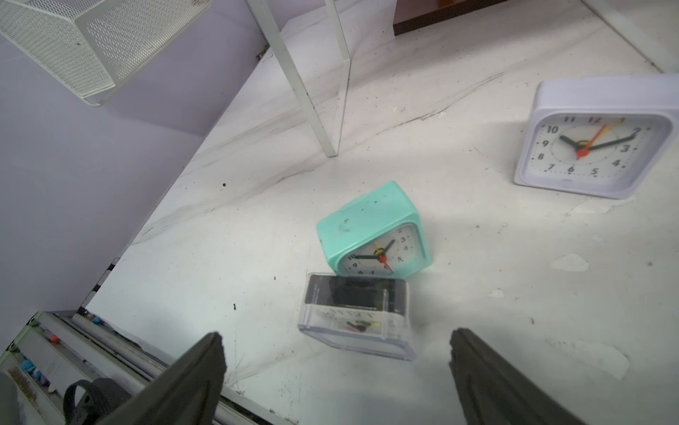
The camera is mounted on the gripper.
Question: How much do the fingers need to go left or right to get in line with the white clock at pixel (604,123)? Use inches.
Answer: right 5.7 inches

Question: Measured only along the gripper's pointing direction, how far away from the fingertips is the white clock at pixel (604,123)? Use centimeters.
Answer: 7.2 centimeters

